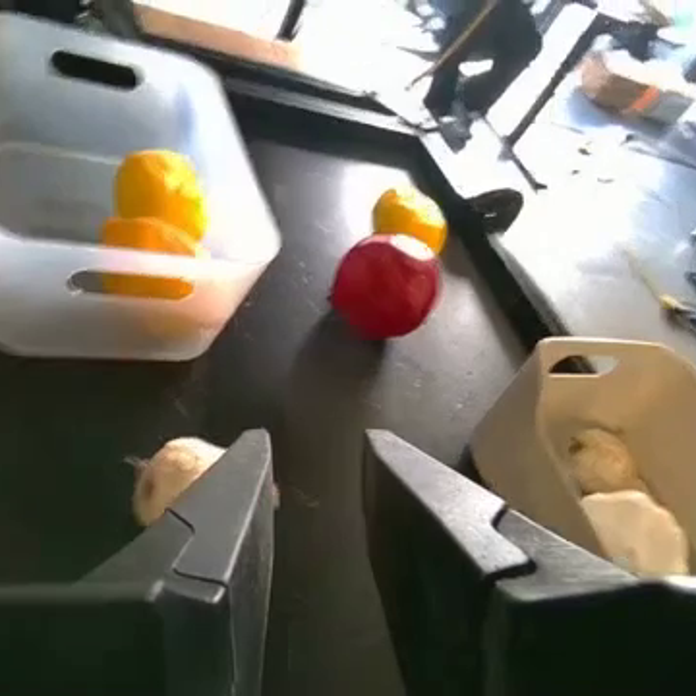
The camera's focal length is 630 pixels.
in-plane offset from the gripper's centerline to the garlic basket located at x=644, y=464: right: 237 mm, down: 161 mm
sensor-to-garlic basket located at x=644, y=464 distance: 413 mm
